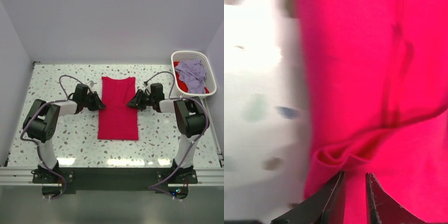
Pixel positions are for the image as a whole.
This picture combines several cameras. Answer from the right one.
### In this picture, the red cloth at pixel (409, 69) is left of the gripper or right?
right

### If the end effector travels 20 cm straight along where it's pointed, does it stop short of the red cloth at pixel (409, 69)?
no

